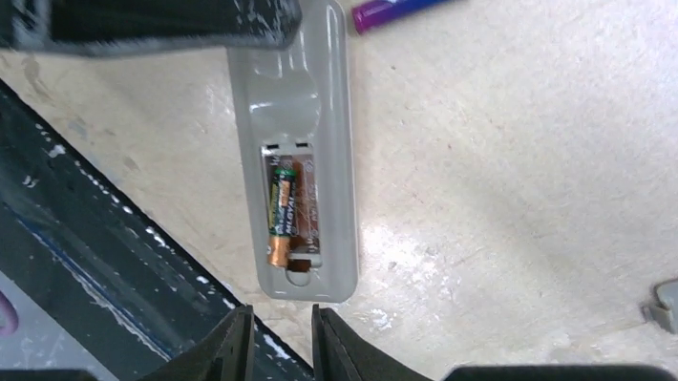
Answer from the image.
The distance from the camera to the brown battery at (282, 191) comes out to 0.179 metres.
